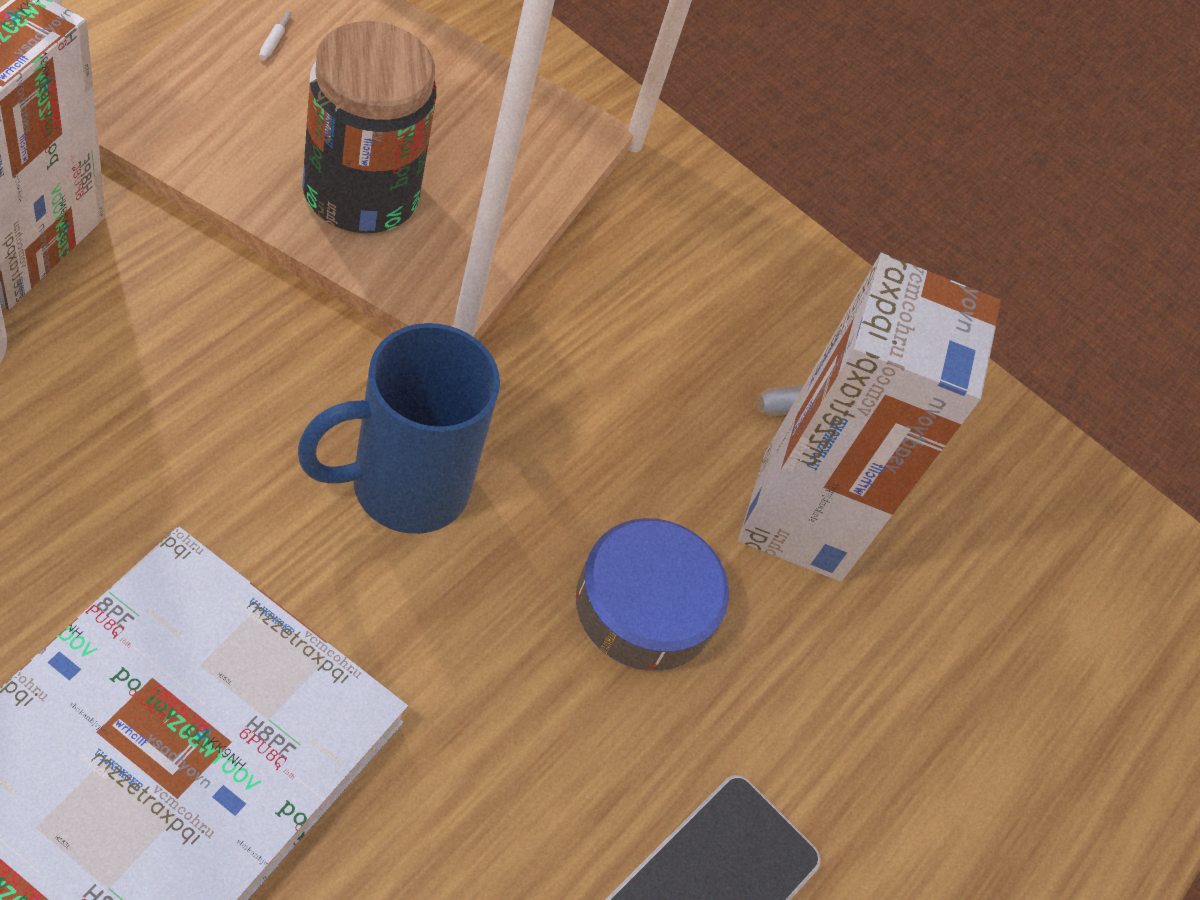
### What's the as-the-crow-flies distance from the box at pixel (871,416) to the can at pixel (651,594)? No need to be exact.
~16 centimeters

### What's the distance between the plug at pixel (274,37) and the mug at pixel (403,452)? No need to be exact.
~38 centimeters

### Roughly how far is pixel (193,594) from pixel (482,433) in the actual scene? No need to be exact.
~18 centimeters

### Work out how far pixel (269,803) is from the camera's viewpoint. No need to be exact.
~74 centimeters

### Which is the more distant of the plug at pixel (274,37) and the mug at pixel (403,452)?
The plug

### How far off is the can at pixel (651,594) from whoever took this picture? No need to be exact.
~84 centimeters

